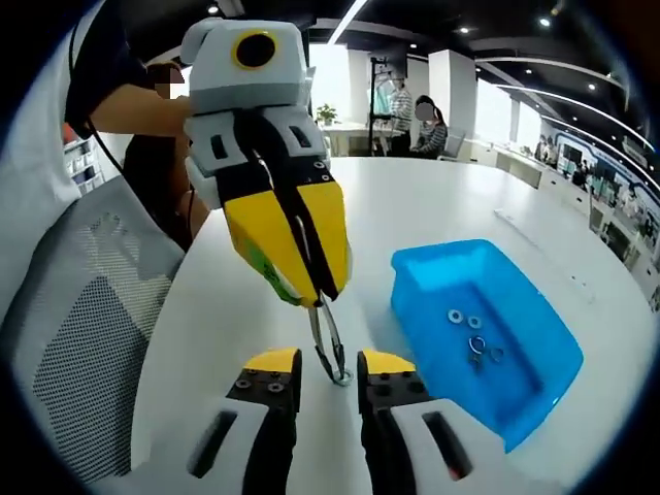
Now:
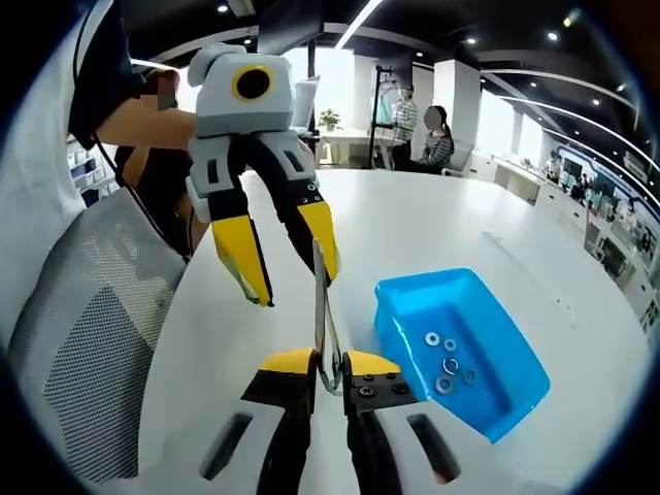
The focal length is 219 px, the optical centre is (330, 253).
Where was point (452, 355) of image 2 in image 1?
[477, 333]
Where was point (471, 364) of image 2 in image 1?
[499, 342]
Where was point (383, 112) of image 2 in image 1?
[380, 104]
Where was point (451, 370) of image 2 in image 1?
[478, 349]
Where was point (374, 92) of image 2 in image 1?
[370, 84]
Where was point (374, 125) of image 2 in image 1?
[372, 116]
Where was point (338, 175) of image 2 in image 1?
[340, 162]
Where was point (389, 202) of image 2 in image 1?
[394, 185]
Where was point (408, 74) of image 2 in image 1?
[403, 66]
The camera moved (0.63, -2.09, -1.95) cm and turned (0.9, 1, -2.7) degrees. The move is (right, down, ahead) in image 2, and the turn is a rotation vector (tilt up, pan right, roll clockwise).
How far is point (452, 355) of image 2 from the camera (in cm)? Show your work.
In image 1: (477, 333)
Lens distortion: too large to triangulate
Depth ≈ 17.8 cm
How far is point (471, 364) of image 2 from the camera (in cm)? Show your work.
In image 1: (499, 342)
Lens distortion: too large to triangulate
Depth ≈ 16.6 cm
